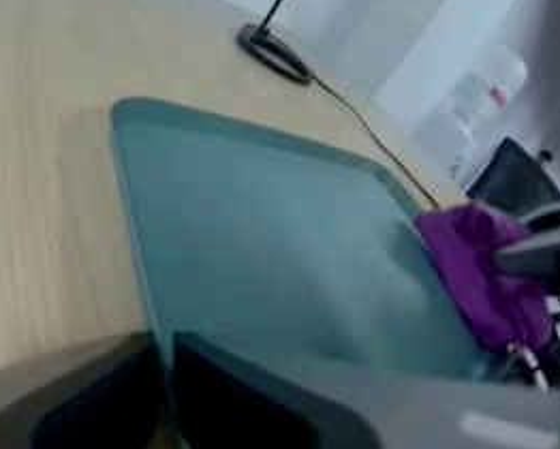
Estimate depth: pixel (263, 50). (Unit: meters) Roughly is fine. -> Around 0.53 metres
What's the z-distance of pixel (20, 165) from the camera? (Unit: meters) Roughly is fine. -> Around 0.11 metres
In the actual world, pixel (372, 24) is how far from pixel (411, 78)? (Unit: meters) Roughly is fine. -> Around 0.25 metres
Say the depth of pixel (334, 409). (Unit: meters) Roughly is fine. -> Around 0.07 metres
Can you tell how far pixel (240, 50) is from the camera? (Unit: meters) Roughly is fine. -> Around 0.45 metres
Find which of pixel (372, 24) and pixel (227, 274) lies farther from the camera. -> Pixel (372, 24)
How far does pixel (263, 50) sit from pixel (20, 165)? (Unit: meters) Roughly is fine. -> Around 0.52 metres
